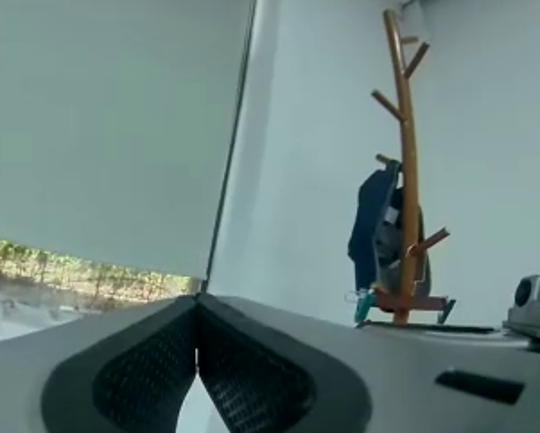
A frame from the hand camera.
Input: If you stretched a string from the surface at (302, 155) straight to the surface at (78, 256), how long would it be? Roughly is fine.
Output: 86 cm.
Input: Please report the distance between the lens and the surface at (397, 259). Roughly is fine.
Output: 60 cm.
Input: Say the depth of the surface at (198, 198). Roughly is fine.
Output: 99 cm.
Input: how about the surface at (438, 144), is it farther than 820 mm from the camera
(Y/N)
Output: Y.
